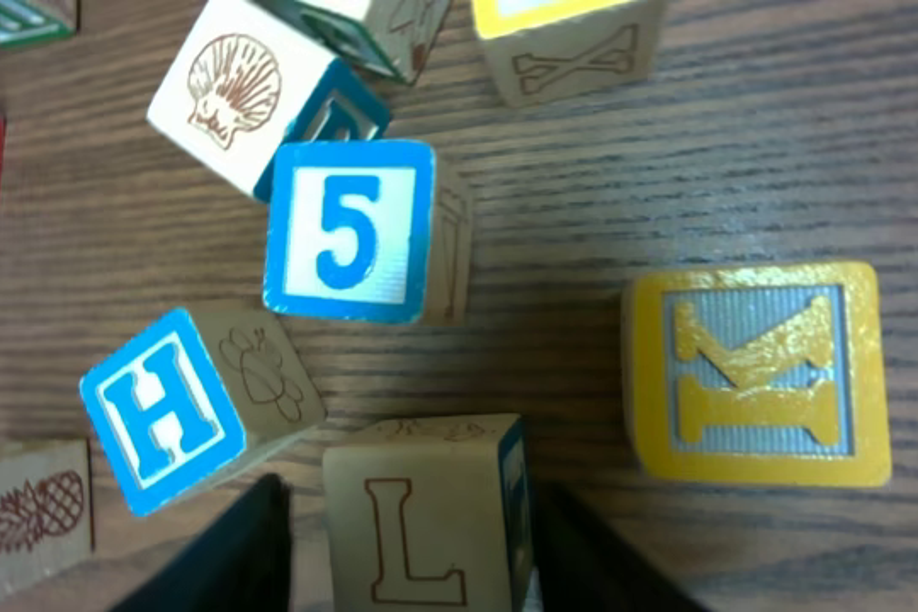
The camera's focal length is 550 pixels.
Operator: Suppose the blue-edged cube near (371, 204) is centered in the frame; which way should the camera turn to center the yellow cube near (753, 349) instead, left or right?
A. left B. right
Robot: B
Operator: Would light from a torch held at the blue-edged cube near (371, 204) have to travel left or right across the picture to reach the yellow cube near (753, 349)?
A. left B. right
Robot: B
